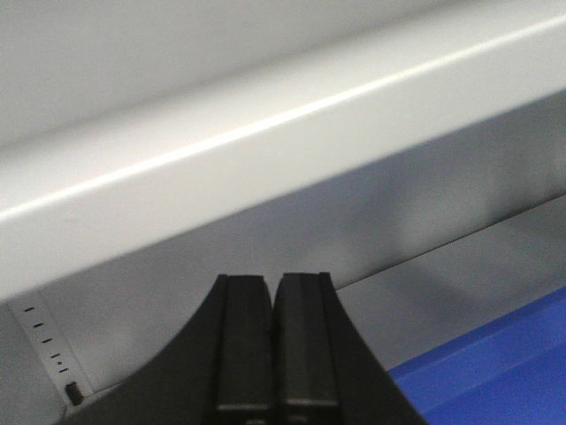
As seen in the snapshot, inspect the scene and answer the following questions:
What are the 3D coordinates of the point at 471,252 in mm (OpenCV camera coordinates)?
(238, 72, 525)

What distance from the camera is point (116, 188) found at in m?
0.111

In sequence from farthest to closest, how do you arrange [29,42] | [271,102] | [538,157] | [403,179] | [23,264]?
[538,157] → [403,179] → [29,42] → [271,102] → [23,264]

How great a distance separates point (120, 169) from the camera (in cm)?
11.3

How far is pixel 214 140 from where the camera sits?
0.382ft

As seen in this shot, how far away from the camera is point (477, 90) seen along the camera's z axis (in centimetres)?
12.5

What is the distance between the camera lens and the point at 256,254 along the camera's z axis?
0.507m

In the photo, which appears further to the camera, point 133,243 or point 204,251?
point 204,251

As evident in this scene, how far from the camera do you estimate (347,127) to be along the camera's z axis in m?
0.121

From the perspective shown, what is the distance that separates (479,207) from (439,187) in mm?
71

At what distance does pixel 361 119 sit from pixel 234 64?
0.356 meters

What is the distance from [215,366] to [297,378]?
0.015 metres

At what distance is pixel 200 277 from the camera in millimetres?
496

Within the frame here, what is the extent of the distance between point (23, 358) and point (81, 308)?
0.068 metres

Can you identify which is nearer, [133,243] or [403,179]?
[133,243]

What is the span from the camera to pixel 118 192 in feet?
0.367

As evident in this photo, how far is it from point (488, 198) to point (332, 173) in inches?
20.41

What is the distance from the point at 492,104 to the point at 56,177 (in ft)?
0.403

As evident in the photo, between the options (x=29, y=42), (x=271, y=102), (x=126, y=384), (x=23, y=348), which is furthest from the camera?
(x=23, y=348)

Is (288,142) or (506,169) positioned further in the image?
(506,169)

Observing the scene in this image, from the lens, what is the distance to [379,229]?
54.0cm

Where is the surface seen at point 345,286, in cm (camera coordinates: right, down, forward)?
(9.0, 11.8, 54.7)

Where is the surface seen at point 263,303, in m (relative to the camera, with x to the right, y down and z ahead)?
(-0.002, 0.026, 0.104)
